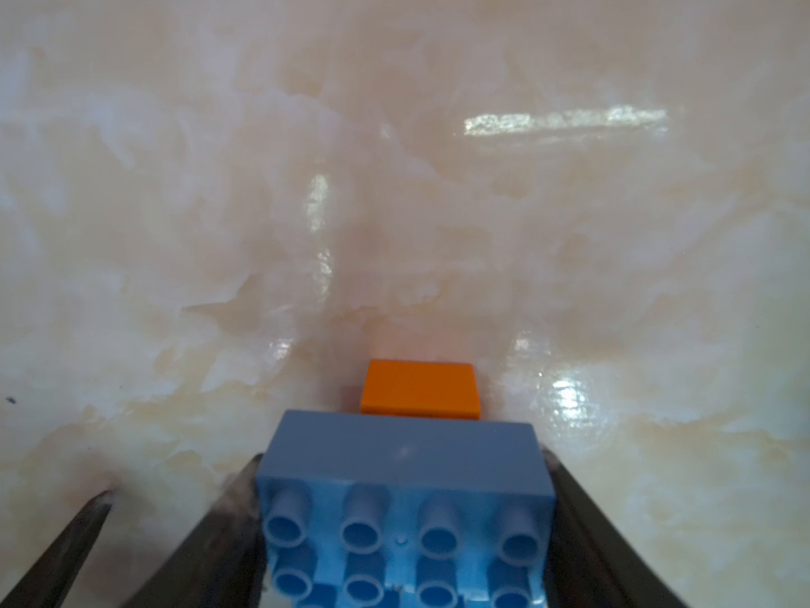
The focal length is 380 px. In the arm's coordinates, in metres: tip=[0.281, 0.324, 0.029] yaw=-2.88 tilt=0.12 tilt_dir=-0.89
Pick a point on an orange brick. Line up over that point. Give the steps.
Orange brick: at (408, 388)
Spot straight below the gripper: (395, 483)
Gap right in the image ≈ 0.003 m
Gap up in the image ≈ 0.018 m
Image right, in the arm's axes = (cos(yaw), sin(yaw)) = (cos(-2.88), sin(-2.88)) = (-0.966, -0.259)
Image up, in the arm's axes = (-sin(yaw), cos(yaw)) = (0.259, -0.966)
Move = gap right * image right + gap up * image up = 0.003 * (-0.966, -0.259) + 0.018 * (0.259, -0.966) = (0.002, -0.018) m
Goal = tip + move = (0.281, 0.324) + (0.002, -0.018) = (0.283, 0.306) m
Distance to move = sqrt(0.002^2 + (-0.018)^2) = 0.018 m
Lined up before moving (within 0.02 m)? 0.018 < 0.02, so yes
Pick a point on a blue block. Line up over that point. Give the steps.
Blue block: at (408, 508)
Spot straight below the gripper: (395, 483)
Gap right in the image ≈ 0.003 m
Gap up in the image ≈ 0.016 m, ignoring height (the point only appears below the landing spot because of the viewpoint)
Image right, in the arm's axes = (cos(yaw), sin(yaw)) = (cos(-2.88), sin(-2.88)) = (-0.966, -0.259)
Image up, in the arm's axes = (-sin(yaw), cos(yaw)) = (0.259, -0.966)
Move = gap right * image right + gap up * image up = 0.003 * (-0.966, -0.259) + 0.016 * (0.259, -0.966) = (0.001, -0.016) m
Goal = tip + move = (0.281, 0.324) + (0.001, -0.016) = (0.282, 0.308) m
Distance to move = sqrt(0.001^2 + (-0.016)^2) = 0.016 m
Lined up before moving (within 0.02 m)? 0.016 < 0.02, so yes
